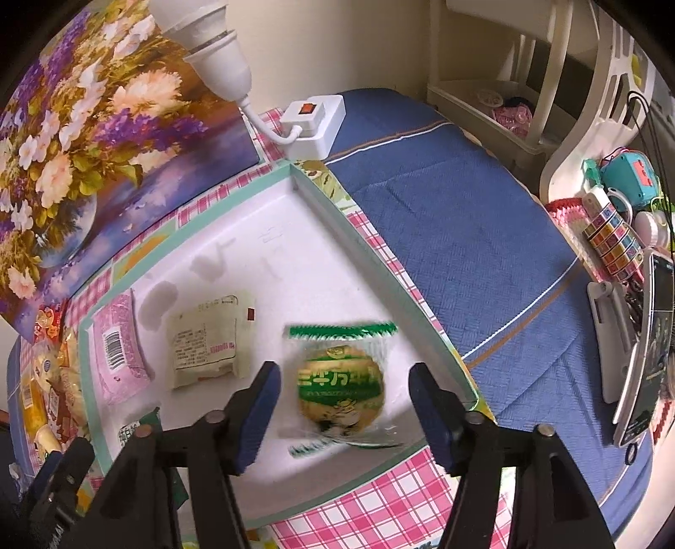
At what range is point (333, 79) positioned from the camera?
29.6 cm

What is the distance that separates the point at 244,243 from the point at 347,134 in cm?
17.9

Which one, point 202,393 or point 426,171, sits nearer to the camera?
point 202,393

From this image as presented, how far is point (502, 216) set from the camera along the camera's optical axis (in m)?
0.20

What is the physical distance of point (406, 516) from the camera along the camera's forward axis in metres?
0.12

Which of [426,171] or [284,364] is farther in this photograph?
[426,171]

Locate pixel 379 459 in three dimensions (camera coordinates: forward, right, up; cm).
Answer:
(13.5, 2.3, -9.9)

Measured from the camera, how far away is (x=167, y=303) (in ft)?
0.65

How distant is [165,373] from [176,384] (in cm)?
2.5

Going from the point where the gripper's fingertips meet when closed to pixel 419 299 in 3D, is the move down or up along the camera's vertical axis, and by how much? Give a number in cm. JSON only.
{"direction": "up", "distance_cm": 3.5}

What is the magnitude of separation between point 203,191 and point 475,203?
0.958 feet

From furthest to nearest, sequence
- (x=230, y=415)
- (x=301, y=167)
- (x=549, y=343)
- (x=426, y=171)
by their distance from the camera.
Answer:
(x=301, y=167) > (x=426, y=171) > (x=549, y=343) > (x=230, y=415)

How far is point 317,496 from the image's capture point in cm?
12.9

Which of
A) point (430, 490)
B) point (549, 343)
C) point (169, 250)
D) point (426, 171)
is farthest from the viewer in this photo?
point (426, 171)

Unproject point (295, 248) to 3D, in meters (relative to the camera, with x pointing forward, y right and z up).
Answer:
(0.201, -0.036, 0.039)

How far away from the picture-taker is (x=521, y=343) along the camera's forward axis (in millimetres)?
153

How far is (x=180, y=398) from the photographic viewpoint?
162 millimetres

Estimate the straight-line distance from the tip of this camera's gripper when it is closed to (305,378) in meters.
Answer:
0.03

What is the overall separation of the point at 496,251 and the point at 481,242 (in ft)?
0.05

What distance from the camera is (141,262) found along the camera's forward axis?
0.19 meters

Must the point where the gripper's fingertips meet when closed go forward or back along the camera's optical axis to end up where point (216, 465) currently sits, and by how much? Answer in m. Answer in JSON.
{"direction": "back", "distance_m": 0.077}

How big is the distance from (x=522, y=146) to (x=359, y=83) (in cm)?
26.7

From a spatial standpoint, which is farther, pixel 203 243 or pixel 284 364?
pixel 203 243

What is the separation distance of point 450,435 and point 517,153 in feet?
1.18

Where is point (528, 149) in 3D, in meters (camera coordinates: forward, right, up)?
(0.229, 0.242, 0.191)

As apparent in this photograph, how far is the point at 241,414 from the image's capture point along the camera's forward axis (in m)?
0.07

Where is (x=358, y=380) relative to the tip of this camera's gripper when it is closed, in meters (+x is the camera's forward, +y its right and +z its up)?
(0.008, 0.008, -0.009)
